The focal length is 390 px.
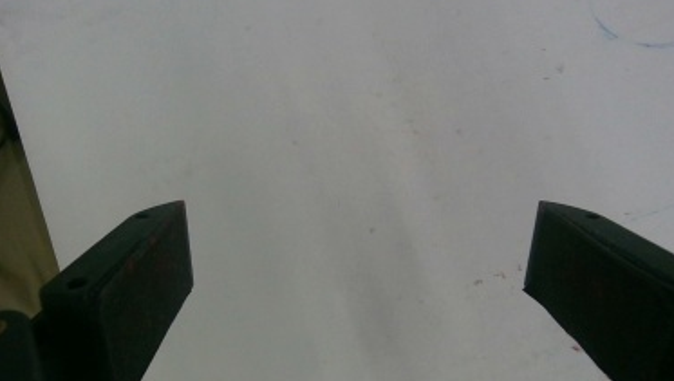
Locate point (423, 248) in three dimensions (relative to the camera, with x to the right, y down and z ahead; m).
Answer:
(0.043, 0.029, 0.197)

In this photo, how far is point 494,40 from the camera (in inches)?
7.86

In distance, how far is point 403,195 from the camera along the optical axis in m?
0.198

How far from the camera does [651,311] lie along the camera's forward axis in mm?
67

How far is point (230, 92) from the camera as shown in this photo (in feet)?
0.670

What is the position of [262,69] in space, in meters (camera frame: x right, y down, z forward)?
(-0.039, -0.063, 0.204)

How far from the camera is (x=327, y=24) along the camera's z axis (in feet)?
0.667

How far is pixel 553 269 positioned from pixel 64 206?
0.748 ft

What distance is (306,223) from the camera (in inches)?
7.85

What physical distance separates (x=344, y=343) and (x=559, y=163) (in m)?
0.138

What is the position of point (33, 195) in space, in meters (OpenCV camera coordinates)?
(-0.250, 0.004, 0.311)

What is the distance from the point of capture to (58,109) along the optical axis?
0.208m

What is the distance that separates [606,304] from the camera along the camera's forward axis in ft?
0.250

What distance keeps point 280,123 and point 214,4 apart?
74 millimetres

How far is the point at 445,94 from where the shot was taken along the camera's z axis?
0.655 feet

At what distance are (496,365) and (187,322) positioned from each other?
15.6cm

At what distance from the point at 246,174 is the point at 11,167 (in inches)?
10.25

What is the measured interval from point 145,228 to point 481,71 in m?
0.177
